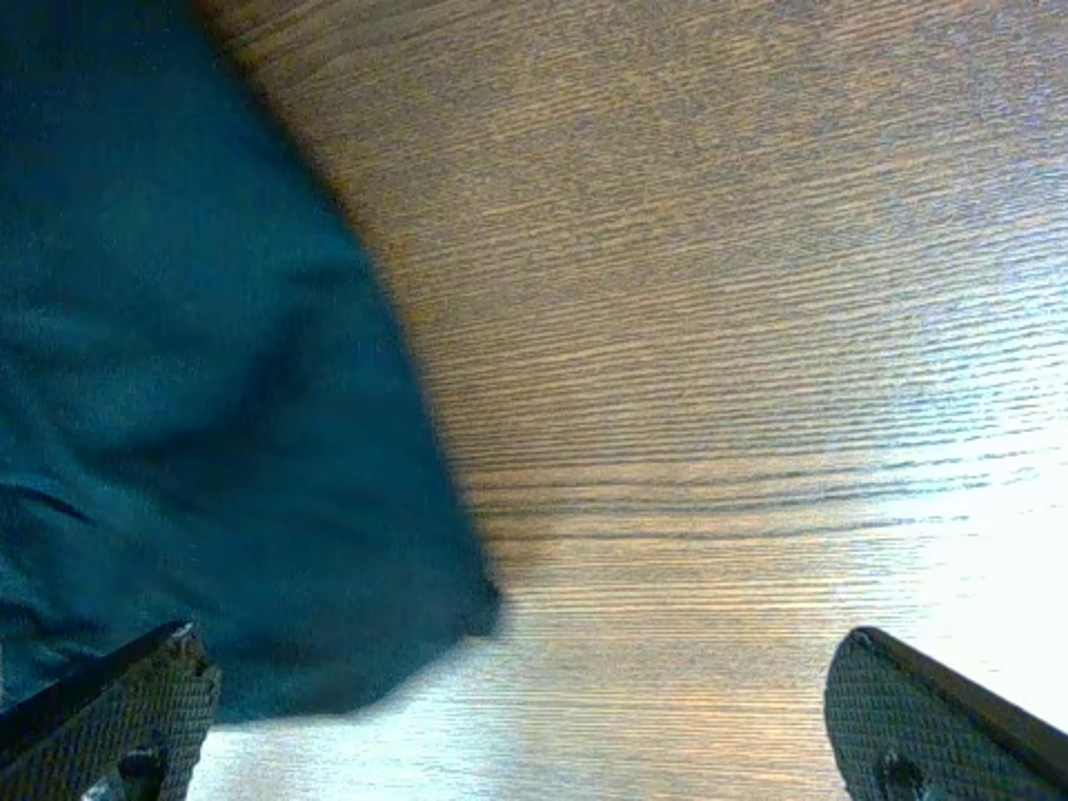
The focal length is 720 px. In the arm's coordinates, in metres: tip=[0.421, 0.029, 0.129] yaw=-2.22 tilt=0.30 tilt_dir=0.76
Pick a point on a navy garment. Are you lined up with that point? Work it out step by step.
Navy garment: pixel (156, 459)
Going straight down, the gripper lands at: (653, 352)
Error right in the picture: about -0.187 m
Error up in the picture: about -0.061 m
Picture right, in the arm's axes = (cos(yaw), sin(yaw)) = (cos(-2.22), sin(-2.22)) = (-0.605, -0.797)
Picture up, in the arm's axes = (-sin(yaw), cos(yaw)) = (0.797, -0.605)
Move = error right * picture right + error up * picture up = -0.187 * (-0.605, -0.797) + (-0.061) * (0.797, -0.605) = (0.065, 0.186) m
Goal = tip + move = (0.421, 0.029) + (0.065, 0.186) = (0.486, 0.215) m
Distance to move = sqrt(0.065^2 + 0.186^2) = 0.197 m
Lined up (within 0.02 m)? 0.197 >= 0.02, so no
